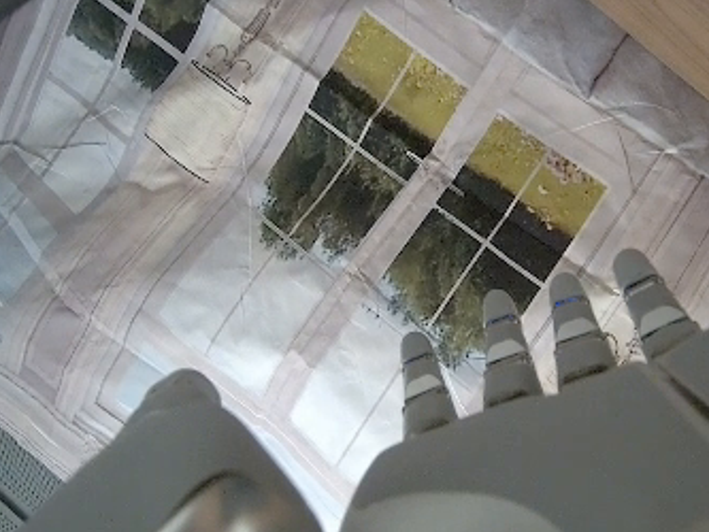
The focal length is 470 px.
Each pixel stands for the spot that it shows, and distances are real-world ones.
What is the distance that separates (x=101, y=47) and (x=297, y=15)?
28.8 centimetres

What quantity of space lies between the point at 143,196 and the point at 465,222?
415 millimetres

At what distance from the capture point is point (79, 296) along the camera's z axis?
0.657m

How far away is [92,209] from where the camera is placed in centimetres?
69.2

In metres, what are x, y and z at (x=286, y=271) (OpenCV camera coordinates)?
(-0.072, 0.006, 0.564)

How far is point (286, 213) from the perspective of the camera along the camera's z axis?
587mm

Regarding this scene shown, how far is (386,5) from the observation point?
1.860 ft

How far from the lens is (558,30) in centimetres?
50.7

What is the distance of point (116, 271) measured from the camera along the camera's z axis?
0.645 metres

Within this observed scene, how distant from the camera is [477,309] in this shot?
0.490 m

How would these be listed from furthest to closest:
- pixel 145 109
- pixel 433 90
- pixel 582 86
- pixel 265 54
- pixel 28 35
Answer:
pixel 28 35 > pixel 145 109 > pixel 265 54 > pixel 433 90 > pixel 582 86

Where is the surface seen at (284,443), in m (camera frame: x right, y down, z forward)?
(-0.076, 0.191, 0.569)

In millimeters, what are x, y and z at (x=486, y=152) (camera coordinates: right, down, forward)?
(153, -120, 528)

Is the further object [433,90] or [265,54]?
[265,54]

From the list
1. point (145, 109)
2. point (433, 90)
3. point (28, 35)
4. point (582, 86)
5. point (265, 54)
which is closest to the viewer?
point (582, 86)

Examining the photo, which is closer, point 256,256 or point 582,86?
point 582,86

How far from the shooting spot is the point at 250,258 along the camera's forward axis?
58.5 centimetres

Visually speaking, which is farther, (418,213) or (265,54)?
(265,54)

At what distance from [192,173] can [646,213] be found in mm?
545

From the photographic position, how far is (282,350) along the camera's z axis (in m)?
0.548

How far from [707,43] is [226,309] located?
557 mm

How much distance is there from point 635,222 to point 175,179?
0.558 metres

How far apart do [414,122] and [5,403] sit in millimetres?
631
